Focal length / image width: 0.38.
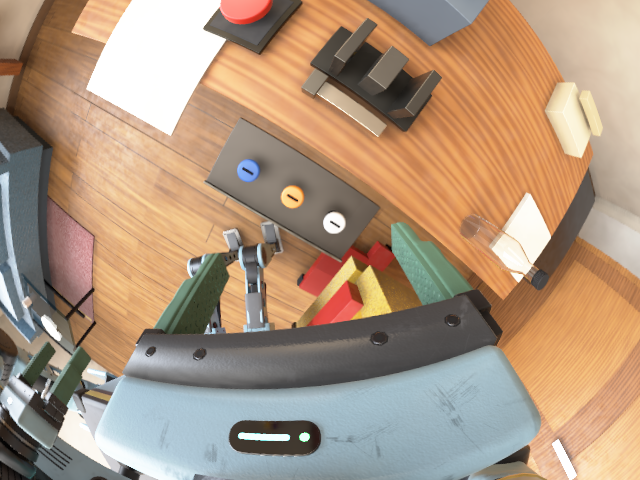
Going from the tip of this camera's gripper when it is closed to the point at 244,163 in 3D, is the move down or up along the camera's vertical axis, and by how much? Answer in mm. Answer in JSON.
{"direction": "up", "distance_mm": 136}

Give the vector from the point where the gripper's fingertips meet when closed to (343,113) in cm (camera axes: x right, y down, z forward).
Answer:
(5.2, -23.7, 24.3)

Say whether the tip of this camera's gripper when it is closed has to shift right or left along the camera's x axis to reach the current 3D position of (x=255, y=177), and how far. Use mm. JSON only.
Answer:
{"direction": "left", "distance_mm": 100}

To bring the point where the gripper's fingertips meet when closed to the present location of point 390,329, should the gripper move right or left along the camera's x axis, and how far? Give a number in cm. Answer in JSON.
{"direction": "right", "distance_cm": 2.8}

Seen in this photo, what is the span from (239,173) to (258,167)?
3.5 centimetres

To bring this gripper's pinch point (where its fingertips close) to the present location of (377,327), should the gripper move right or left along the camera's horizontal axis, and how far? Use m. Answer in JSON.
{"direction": "right", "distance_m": 0.024}

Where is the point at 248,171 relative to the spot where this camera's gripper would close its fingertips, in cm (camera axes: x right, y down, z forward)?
(-11.1, -12.3, 23.0)

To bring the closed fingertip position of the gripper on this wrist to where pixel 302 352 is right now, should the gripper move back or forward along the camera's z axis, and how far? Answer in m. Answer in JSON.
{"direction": "back", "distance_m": 0.096}

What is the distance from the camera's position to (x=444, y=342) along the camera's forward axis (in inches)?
1.97

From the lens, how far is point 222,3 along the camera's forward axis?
0.240 metres

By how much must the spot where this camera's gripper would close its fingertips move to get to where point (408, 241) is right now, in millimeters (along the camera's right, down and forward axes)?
(56, -7, -30)

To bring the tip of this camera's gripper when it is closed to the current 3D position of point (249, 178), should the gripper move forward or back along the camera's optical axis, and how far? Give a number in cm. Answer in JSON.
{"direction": "forward", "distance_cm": 23.8}

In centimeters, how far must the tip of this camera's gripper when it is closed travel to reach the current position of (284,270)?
129.9

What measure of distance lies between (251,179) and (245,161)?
33 millimetres

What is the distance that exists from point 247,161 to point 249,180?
0.109 feet

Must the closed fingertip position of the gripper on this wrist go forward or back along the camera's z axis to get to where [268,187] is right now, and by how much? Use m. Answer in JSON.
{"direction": "forward", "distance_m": 0.284}

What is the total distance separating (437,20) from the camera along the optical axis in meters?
0.255

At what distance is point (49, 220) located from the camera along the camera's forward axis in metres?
1.098

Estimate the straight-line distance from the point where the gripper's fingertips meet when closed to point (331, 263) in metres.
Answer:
1.175

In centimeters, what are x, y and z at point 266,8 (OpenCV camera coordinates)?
(-8.7, -37.9, 25.8)
